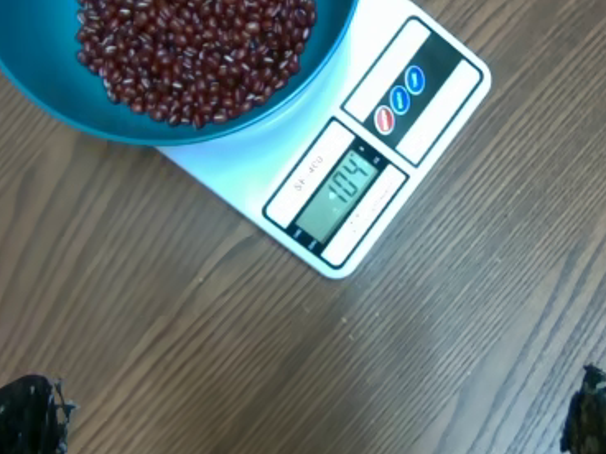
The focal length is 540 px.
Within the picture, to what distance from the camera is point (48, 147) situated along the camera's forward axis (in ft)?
1.053

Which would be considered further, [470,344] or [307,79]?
[470,344]

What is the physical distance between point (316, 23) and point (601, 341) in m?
0.245

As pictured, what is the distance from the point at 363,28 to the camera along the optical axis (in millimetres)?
295

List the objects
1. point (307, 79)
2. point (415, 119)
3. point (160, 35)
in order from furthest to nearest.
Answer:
point (415, 119)
point (160, 35)
point (307, 79)

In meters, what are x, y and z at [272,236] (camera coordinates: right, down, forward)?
(-0.018, 0.005, 0.316)

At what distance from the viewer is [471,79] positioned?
30.0cm

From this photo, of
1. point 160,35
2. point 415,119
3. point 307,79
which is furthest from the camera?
point 415,119

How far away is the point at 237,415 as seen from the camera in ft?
1.034

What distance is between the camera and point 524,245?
31.4 centimetres

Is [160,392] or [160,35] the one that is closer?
[160,35]

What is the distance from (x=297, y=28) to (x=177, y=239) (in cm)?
13.8

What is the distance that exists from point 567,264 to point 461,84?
4.87 inches

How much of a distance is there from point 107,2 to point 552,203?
0.889 feet

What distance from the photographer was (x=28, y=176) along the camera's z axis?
321 millimetres

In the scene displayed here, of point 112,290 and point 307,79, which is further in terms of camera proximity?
point 112,290

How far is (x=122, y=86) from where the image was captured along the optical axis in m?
0.269

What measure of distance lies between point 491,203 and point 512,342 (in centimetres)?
8.4

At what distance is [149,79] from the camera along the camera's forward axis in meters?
0.269

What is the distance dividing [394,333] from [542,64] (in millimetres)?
184

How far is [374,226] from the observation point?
301 millimetres

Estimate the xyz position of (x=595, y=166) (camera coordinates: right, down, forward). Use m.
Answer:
(0.176, -0.036, 0.313)

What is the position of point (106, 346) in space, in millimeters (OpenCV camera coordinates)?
(-115, 70, 318)
